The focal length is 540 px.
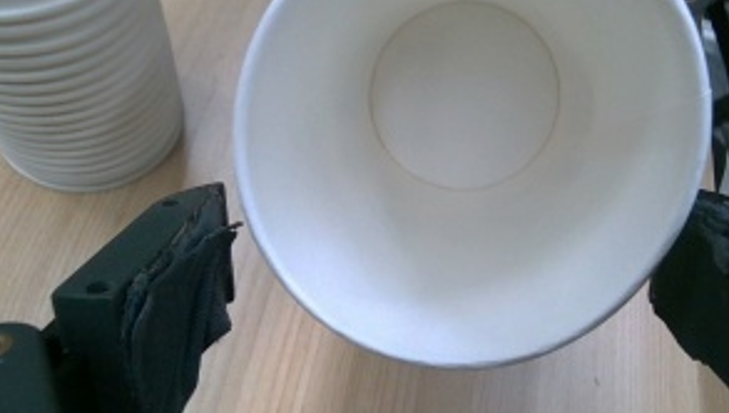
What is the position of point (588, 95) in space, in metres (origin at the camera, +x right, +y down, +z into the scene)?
(0.041, -0.020, 0.096)

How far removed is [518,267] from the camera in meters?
0.095

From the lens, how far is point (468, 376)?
210mm

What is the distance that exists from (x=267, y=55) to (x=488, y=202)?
0.055 metres

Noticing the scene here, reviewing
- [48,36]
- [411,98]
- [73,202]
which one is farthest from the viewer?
[73,202]

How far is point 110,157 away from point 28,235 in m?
0.043

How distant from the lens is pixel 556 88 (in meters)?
0.105

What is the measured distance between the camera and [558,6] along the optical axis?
89 mm

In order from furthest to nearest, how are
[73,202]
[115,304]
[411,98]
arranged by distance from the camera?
[73,202]
[411,98]
[115,304]

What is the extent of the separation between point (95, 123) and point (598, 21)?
162 mm

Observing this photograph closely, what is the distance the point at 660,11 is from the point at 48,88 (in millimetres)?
161

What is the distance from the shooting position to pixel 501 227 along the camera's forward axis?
0.340 feet

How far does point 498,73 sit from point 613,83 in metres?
0.024

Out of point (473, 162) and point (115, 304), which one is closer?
point (115, 304)

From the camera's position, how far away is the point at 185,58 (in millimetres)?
252

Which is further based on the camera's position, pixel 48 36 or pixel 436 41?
pixel 48 36

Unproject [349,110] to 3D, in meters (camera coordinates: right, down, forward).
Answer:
(-0.003, -0.019, 0.106)

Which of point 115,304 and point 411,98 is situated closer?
point 115,304

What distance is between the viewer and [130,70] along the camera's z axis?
177 millimetres

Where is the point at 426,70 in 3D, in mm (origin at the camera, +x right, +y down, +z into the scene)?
(13, -28, 110)

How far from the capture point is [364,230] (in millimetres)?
99

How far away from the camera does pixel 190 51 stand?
254mm
